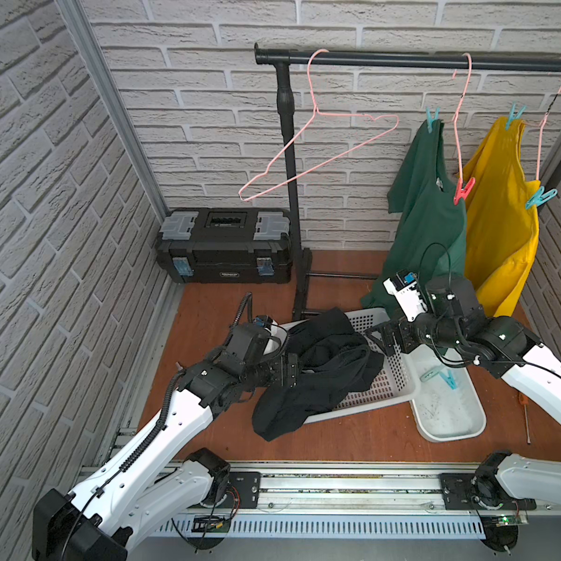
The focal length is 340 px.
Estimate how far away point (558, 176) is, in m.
0.713
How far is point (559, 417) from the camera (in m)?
0.455
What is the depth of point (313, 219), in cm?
117.4
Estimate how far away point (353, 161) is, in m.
1.012
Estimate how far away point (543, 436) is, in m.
0.841
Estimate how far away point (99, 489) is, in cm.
41.1
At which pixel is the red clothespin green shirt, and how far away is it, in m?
(463, 191), 0.572 m
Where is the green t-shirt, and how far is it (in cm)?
(426, 215), 72.9 cm
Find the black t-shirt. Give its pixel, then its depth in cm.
(327, 350), 88.5 cm
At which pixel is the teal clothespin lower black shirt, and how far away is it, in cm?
(447, 375), 93.3 cm
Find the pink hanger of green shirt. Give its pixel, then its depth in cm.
(456, 134), 61.3 cm
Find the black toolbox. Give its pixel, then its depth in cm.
(227, 245), 100.7 cm
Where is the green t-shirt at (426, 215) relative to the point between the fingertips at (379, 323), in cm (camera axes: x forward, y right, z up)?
0.7, 10.1, 23.2
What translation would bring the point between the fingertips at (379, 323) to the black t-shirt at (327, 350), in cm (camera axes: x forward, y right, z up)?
16.3, -11.2, -9.0
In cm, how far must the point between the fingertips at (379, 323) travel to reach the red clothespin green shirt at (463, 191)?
30.6
